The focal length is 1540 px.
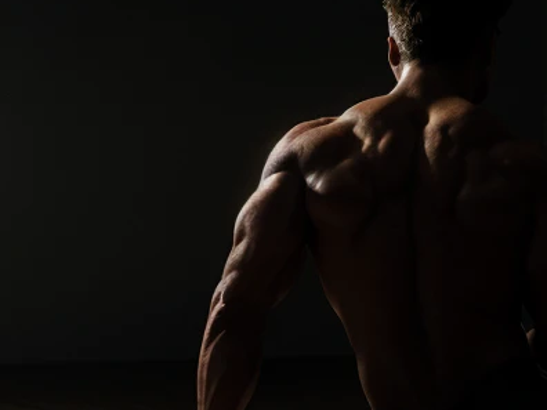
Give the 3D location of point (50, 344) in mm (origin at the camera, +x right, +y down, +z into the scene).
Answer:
(-921, 575, 6380)

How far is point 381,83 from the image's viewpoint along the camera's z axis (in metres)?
6.99

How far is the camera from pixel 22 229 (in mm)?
6346

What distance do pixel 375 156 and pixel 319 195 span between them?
14 cm

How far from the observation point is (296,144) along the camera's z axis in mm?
3181

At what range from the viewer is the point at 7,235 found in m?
6.32

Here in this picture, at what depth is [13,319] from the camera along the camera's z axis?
20.7ft

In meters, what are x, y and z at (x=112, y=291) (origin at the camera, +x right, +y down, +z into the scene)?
(-0.68, 0.37, 6.49)

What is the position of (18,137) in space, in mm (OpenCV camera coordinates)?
(-1047, -278, 6333)

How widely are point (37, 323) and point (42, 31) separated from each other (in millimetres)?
1208

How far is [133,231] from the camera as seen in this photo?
653cm

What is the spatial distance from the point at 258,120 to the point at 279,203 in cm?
362

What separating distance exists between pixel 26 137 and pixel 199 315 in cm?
106

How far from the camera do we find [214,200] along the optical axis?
21.8 ft

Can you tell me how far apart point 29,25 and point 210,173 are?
3.27 ft

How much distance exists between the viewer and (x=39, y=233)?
6.37 metres
